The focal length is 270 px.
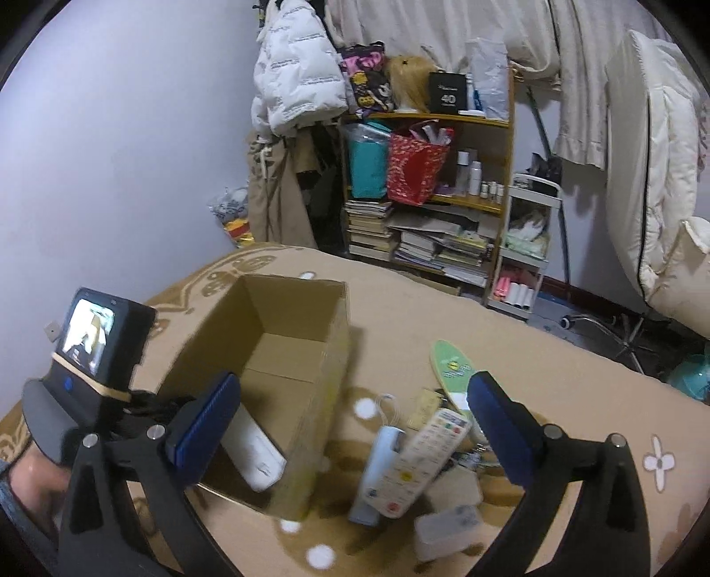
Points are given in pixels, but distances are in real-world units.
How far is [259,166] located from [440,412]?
118.2 centimetres

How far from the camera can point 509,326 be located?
0.398m

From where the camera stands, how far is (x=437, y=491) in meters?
0.190

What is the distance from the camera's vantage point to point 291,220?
1.244 meters

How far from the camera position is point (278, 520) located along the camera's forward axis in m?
0.195

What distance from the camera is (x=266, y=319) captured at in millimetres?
373

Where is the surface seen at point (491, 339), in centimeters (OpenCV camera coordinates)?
(21.0, 6.8, 37.7)

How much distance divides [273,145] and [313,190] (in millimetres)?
327

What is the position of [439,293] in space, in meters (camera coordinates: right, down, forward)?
(0.157, -0.003, 0.484)

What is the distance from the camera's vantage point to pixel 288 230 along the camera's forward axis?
1.274 meters

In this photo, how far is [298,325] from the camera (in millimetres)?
366

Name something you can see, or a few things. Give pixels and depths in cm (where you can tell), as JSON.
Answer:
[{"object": "green oval board", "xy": [453, 369], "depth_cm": 32.7}, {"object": "bookshelf", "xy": [426, 200], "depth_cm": 94.8}, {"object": "white cart", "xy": [524, 258], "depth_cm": 84.6}, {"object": "small white box", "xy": [448, 528]}, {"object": "white remote control", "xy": [422, 457], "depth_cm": 22.5}, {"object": "cardboard box", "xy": [284, 355], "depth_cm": 36.1}]

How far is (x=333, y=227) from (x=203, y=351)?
3.809 feet

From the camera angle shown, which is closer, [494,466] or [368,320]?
[494,466]

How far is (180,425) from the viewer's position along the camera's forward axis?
6.7cm

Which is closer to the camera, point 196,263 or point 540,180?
point 540,180

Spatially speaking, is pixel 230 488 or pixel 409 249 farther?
pixel 409 249

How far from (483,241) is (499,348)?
769 millimetres
